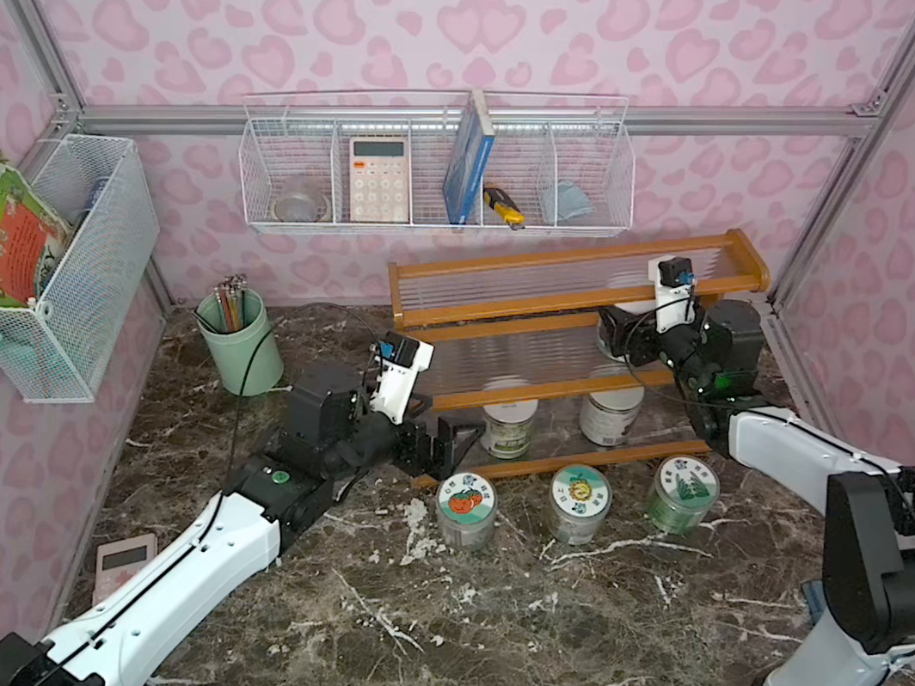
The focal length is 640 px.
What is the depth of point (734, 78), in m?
0.95
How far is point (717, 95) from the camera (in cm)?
96.4
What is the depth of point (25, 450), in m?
0.88
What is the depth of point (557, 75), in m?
0.94
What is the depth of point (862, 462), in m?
0.54
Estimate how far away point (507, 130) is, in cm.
96.2
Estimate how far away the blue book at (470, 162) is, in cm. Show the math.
Endpoints: (454, 223), (486, 101)
True span: about 18.1 cm
Span in the image = sqrt((486 - 454)^2 + (223 - 101)^2) = 126 px
Distance = focal length * true span / span in the image = 640 * 18.1 / 126 = 91.9 cm
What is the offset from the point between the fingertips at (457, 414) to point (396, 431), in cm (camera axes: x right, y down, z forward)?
-6.7, 0.9, -8.5
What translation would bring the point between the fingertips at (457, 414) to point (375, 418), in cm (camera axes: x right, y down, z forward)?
-8.9, -0.4, -8.2
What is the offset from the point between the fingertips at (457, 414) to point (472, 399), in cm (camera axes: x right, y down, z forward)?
2.4, -1.0, 11.8
